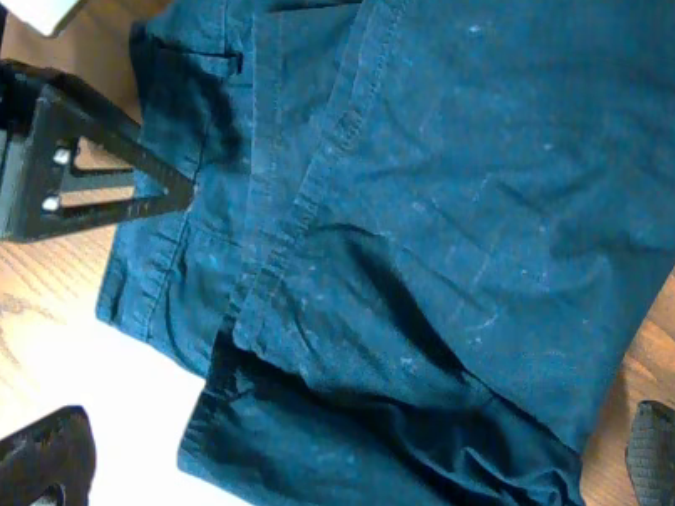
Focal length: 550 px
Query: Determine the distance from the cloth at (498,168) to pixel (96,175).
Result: The real-world distance between the cloth at (498,168) and pixel (96,175) is approximately 0.191 m.
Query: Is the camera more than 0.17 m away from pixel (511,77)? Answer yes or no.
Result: Yes
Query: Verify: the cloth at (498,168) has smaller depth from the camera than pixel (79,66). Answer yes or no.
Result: Yes
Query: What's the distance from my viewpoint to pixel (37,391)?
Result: In camera coordinates, pixel (37,391) has a depth of 0.402 m.
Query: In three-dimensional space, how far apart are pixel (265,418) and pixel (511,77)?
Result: Pixel (511,77) lies at a distance from pixel (265,418) of about 0.228 m.
